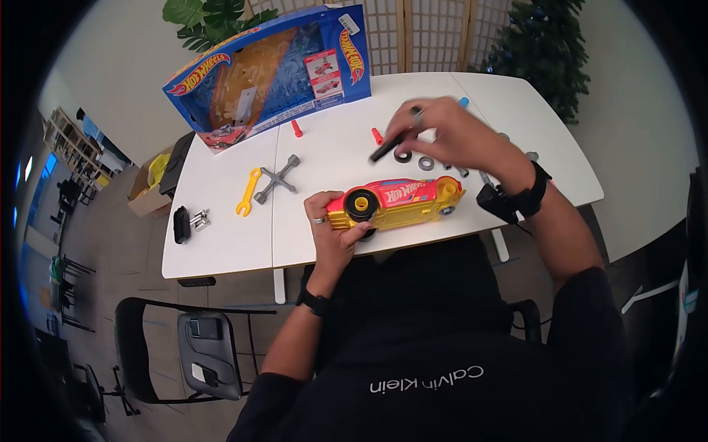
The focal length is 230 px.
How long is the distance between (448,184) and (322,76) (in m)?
0.428

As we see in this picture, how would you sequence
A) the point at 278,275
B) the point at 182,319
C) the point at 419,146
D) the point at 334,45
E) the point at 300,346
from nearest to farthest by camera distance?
the point at 419,146 < the point at 300,346 < the point at 334,45 < the point at 182,319 < the point at 278,275

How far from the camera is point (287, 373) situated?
12.13 inches

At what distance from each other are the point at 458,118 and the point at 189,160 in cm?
82.1

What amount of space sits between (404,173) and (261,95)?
0.468 metres

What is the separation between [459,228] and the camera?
44.1 cm

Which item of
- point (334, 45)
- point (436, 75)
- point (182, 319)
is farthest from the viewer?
point (182, 319)

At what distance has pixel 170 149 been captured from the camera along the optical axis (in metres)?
1.186

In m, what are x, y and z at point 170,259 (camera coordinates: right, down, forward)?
(-0.524, 0.095, 0.456)

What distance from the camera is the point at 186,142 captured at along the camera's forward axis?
3.581 ft

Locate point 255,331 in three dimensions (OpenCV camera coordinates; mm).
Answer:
(-508, 521, 933)

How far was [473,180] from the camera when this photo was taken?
452mm

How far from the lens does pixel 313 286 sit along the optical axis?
377mm

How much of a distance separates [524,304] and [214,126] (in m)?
0.949

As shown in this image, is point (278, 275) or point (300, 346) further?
point (278, 275)

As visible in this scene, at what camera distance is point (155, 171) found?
3.795 feet

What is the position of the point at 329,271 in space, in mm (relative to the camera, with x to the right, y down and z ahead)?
(-50, 78, 370)

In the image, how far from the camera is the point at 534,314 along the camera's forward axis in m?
0.367

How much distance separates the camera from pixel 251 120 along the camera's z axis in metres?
0.604

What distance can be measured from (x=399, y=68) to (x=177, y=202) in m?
1.340

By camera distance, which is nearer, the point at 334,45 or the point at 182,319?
the point at 334,45

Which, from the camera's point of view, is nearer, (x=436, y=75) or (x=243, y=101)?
(x=243, y=101)

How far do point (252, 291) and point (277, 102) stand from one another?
97.9 centimetres
